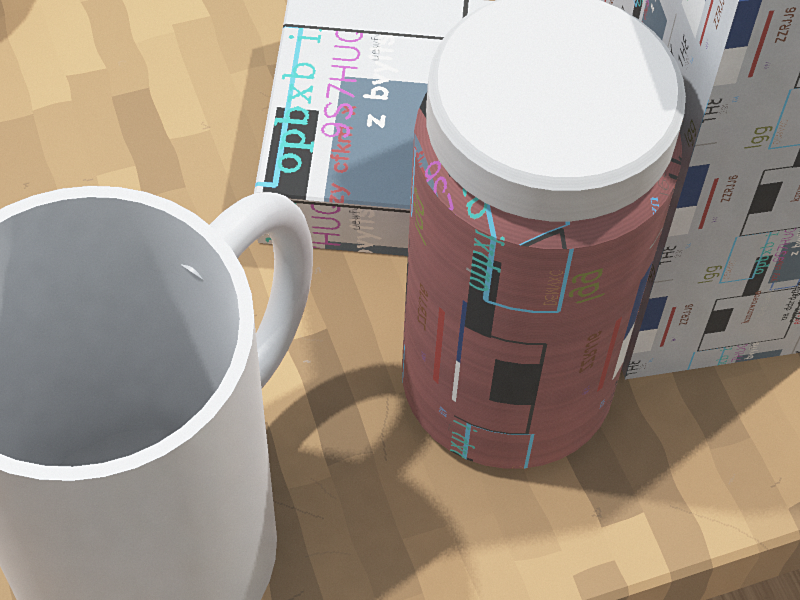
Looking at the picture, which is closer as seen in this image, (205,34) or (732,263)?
(732,263)

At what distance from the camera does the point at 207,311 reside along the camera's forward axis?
364 mm

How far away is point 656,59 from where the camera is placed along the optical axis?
1.112 ft

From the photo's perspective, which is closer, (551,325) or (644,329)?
(551,325)

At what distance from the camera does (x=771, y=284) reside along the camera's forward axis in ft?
1.368

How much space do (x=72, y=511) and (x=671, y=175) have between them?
5.86 inches

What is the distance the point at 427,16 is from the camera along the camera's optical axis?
48.8 centimetres

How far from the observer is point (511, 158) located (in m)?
0.323

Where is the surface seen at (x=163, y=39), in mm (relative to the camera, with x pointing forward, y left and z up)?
(514, 79, 87)

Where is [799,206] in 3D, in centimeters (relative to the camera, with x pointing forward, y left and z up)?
(38.6, -10.0, 2.3)

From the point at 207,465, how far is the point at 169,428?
0.360 ft

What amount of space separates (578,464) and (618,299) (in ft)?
0.274

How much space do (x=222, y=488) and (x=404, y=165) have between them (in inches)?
5.86

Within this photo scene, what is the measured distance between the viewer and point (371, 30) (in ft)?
1.589

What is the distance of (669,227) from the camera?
384 mm

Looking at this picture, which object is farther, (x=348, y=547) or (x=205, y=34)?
(x=205, y=34)

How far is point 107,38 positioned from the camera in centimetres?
51.4

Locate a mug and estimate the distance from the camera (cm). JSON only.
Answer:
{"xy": [129, 375], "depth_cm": 40.6}
